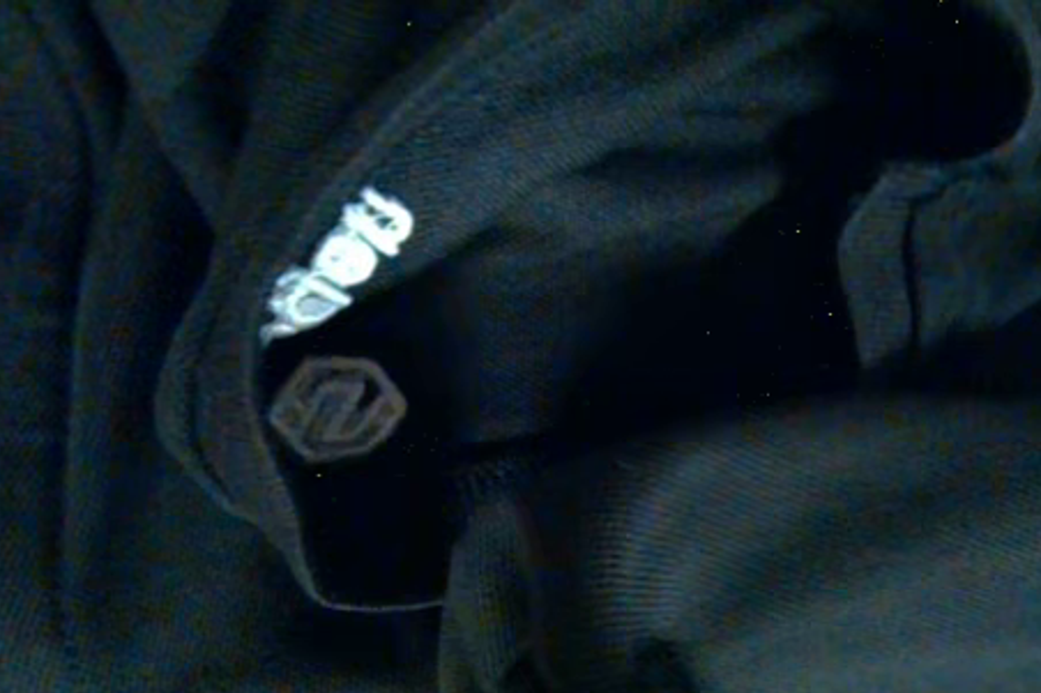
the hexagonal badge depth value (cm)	11
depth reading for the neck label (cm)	9
